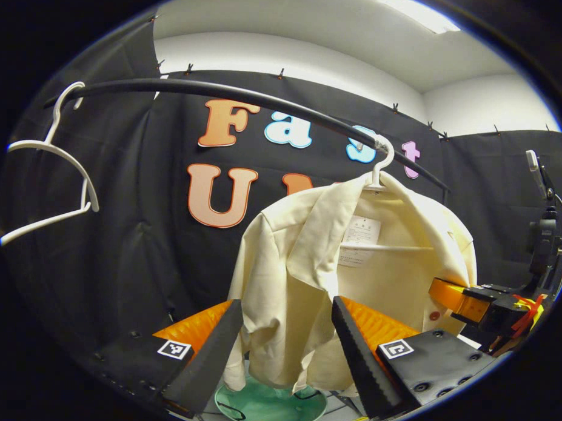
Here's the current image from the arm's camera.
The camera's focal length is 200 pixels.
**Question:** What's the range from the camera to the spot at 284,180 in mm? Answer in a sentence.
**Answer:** The spot at 284,180 sits 807 millimeters from the camera.

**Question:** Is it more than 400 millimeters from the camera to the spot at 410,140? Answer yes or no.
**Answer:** yes

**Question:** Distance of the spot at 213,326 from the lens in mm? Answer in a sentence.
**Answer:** The image puts the spot at 213,326 at a depth of 93 millimeters.

